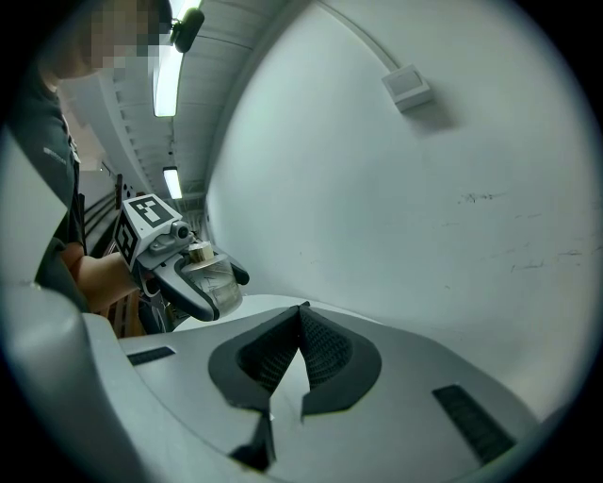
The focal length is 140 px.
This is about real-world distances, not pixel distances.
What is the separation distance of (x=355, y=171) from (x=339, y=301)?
446 millimetres

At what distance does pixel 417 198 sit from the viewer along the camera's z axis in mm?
258

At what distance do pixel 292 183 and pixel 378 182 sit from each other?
0.345 meters

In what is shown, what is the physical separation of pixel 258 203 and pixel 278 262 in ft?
1.225

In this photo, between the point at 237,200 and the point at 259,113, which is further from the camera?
the point at 237,200

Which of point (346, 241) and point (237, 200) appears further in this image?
point (237, 200)

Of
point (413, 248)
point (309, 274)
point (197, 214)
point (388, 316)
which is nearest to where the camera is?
point (413, 248)

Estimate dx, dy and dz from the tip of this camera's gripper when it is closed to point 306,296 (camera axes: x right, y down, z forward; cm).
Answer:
(3.2, 22.1, 55.3)

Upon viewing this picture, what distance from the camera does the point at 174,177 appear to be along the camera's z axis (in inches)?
63.37

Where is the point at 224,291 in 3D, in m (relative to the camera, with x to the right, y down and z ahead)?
(-0.099, 0.067, 0.166)

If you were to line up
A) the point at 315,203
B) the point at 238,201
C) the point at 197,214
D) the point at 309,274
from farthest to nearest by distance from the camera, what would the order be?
the point at 197,214 → the point at 238,201 → the point at 309,274 → the point at 315,203

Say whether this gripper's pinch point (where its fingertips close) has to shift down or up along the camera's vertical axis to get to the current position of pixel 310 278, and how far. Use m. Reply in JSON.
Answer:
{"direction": "down", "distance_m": 0.116}

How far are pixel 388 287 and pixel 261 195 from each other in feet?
2.448

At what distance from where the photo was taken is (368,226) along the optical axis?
36.7 cm

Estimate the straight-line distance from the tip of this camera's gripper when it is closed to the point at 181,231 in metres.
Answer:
0.196

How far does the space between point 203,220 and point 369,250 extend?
4.400m

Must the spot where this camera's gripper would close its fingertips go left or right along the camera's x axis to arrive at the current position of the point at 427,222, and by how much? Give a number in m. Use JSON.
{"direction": "right", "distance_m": 0.284}

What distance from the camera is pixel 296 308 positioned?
0.345 ft

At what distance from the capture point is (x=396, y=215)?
0.305 m

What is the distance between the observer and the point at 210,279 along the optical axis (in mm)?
158

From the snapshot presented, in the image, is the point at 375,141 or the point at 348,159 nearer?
the point at 375,141

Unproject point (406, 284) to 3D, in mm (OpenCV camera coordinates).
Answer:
(273, 116, 313)

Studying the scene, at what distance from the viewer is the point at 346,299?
1.575ft

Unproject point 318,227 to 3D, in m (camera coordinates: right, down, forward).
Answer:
(0.063, -0.044, 0.509)

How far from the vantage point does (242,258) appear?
52.10 inches

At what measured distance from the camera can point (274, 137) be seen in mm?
580

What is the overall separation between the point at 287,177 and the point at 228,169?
0.959 m
